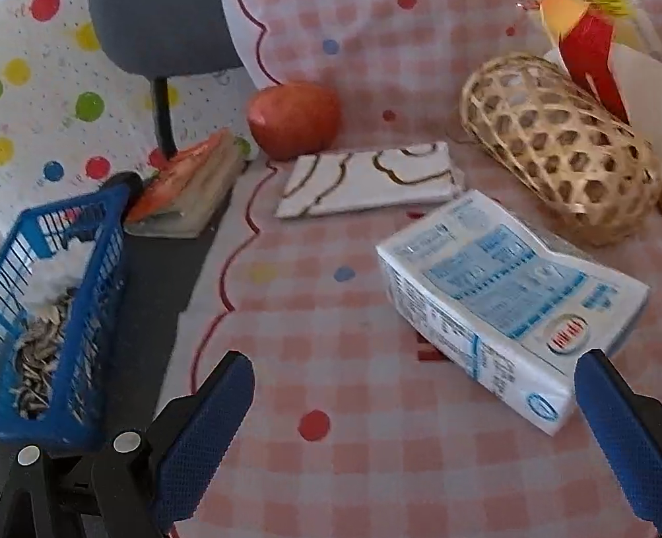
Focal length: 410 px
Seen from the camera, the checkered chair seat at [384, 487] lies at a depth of 14.7 centimeters.
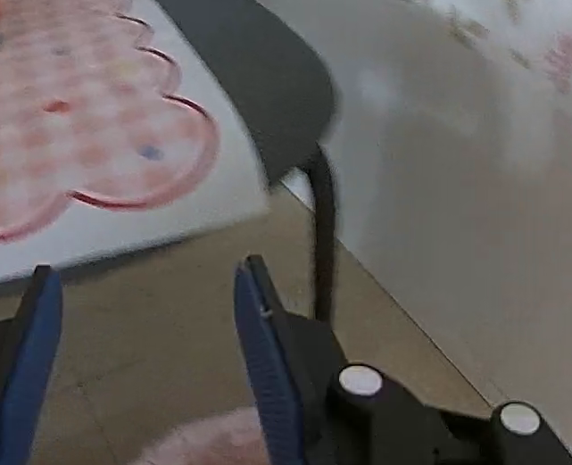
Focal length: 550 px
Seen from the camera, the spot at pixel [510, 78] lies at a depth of 49.2 centimeters.
